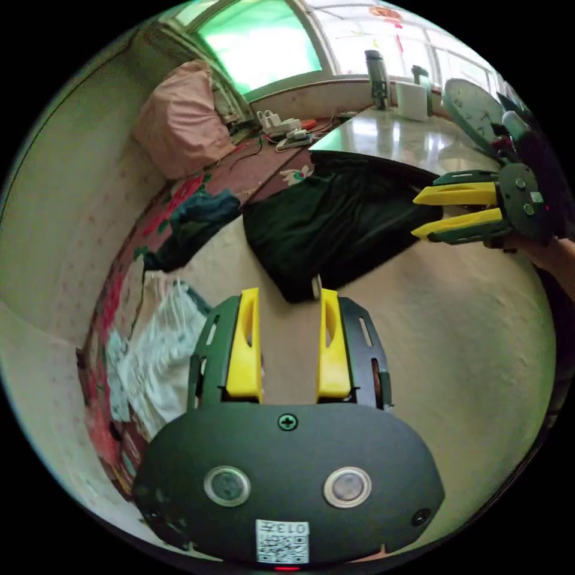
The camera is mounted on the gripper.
1. What is the distance between the surface at (403, 383) and the surface at (417, 353), measured point to point?
(A) 3.0cm (B) 6.3cm
B
2. Is it the case that the surface at (403, 383) is closer to the camera than the surface at (284, 379)?
(A) No (B) Yes
B
3. What's the camera depth reading for the surface at (300, 391)?
(A) 21.3cm (B) 15.1cm (C) 30.2cm (D) 10.6cm
C
